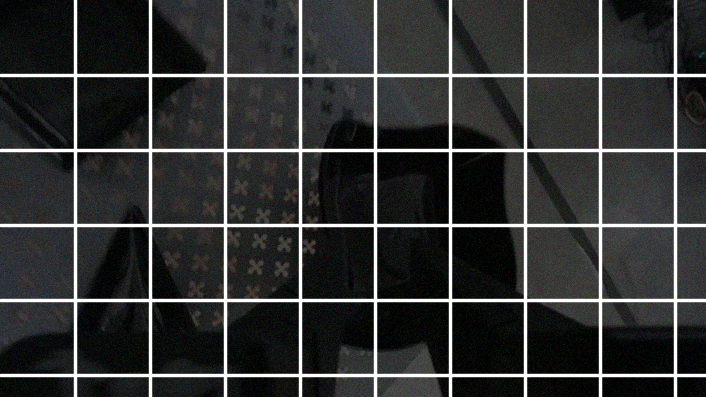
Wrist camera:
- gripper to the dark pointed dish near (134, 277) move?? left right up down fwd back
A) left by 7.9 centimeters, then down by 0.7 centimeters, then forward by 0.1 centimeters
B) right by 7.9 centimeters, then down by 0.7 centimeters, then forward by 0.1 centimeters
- A) left by 7.9 centimeters, then down by 0.7 centimeters, then forward by 0.1 centimeters
